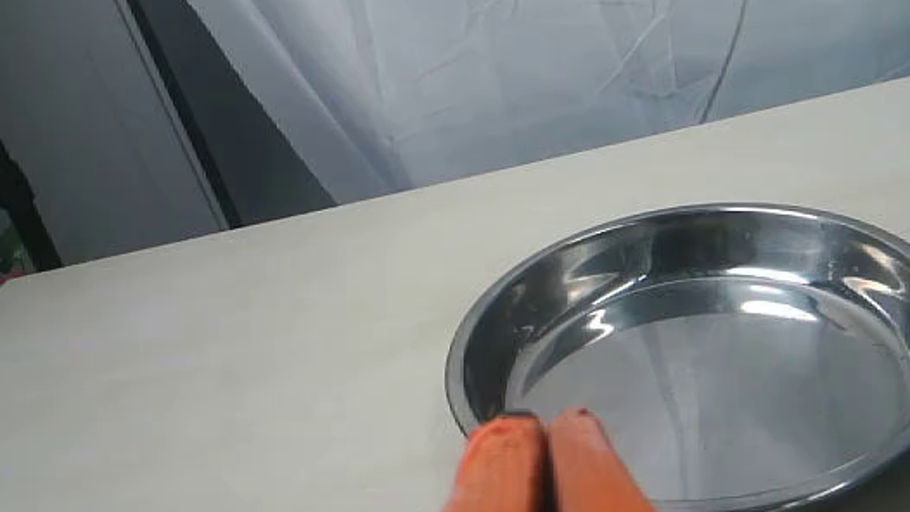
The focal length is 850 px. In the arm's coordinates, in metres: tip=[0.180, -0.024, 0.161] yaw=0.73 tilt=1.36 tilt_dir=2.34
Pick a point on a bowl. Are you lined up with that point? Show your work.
Bowl: pixel (713, 362)
Spot straight below the gripper: below the picture
Error right in the picture ≈ 0.051 m
Error up in the picture ≈ 0.237 m
Picture right, in the arm's axes = (cos(yaw), sin(yaw)) = (cos(0.73), sin(0.73)) = (0.745, 0.667)
Picture up, in the arm's axes = (-sin(yaw), cos(yaw)) = (-0.667, 0.745)
Move = error right · picture right + error up · picture up = 0.051 · (0.745, 0.667) + 0.237 · (-0.667, 0.745) = (-0.120, 0.211) m
Target = tip + move = (0.180, -0.024) + (-0.120, 0.211) = (0.060, 0.187) m
Distance to move = √((-0.120)² + 0.211²) = 0.243 m
Lined up (within 0.02 m)? 0.243 ≥ 0.02, so no
